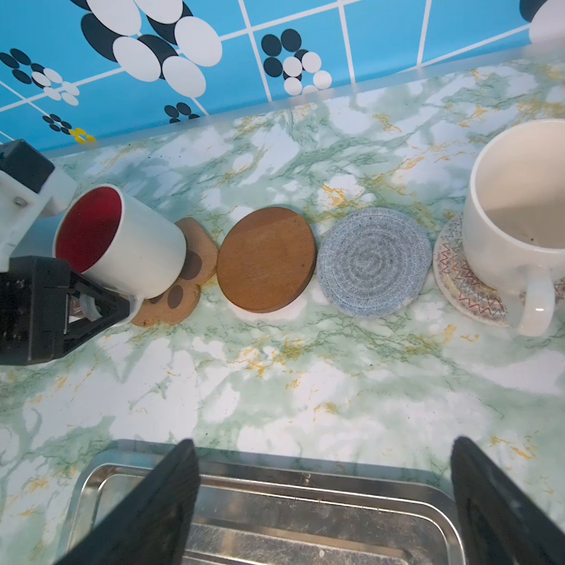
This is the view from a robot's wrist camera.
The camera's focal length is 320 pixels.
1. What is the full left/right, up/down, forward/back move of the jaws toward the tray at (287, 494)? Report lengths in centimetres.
left 2.4, down 17.1 and forward 9.1
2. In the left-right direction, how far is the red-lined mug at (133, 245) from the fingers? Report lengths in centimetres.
left 16.2
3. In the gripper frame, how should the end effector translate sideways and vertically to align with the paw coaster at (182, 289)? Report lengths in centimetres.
left 14.9 and down 8.1
